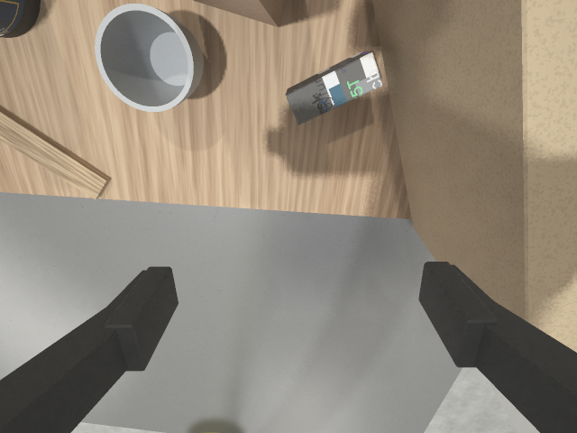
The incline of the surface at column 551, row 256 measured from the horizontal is 0 degrees.
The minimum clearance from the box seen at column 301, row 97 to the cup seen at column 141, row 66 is 5.5 cm.
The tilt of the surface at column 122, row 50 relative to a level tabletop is 83 degrees.
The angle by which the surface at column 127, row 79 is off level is 84 degrees.
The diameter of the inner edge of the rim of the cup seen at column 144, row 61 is 5.0 cm.
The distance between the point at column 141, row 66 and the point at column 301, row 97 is 11.7 cm.
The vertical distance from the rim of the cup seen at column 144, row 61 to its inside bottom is 5.1 cm.
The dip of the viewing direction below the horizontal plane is 63 degrees.
